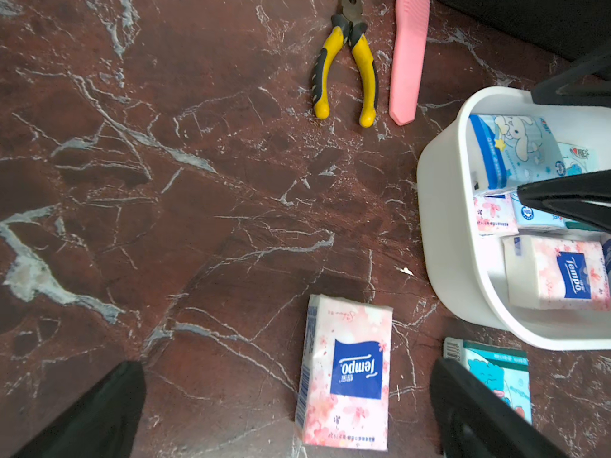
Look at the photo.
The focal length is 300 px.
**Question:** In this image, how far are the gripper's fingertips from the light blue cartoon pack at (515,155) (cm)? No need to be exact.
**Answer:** 21cm.

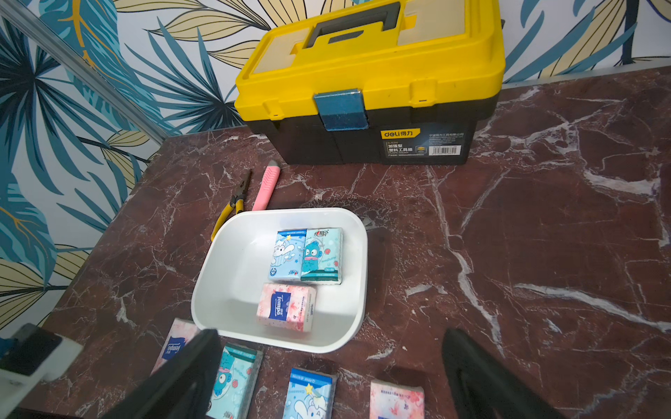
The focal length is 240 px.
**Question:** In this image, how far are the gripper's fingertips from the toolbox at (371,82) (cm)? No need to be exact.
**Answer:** 27cm.

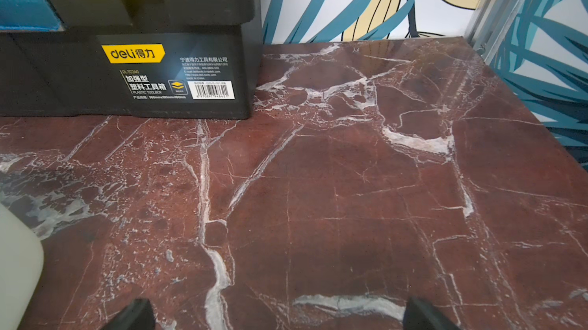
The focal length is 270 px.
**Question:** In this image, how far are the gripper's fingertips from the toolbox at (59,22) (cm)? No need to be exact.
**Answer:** 25cm.

